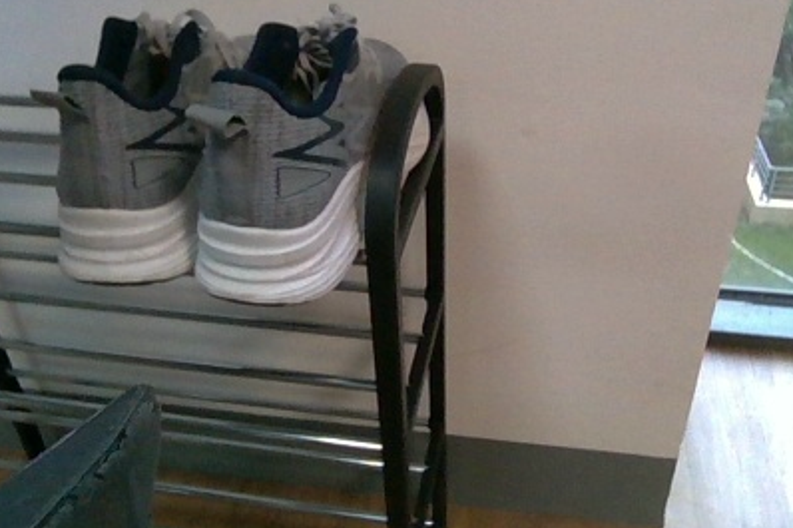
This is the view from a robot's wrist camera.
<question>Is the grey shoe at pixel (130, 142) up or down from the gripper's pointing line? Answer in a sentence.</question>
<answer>You'd move down.</answer>
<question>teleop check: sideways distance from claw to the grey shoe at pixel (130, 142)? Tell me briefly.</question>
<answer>6.4 inches left, roughly.</answer>
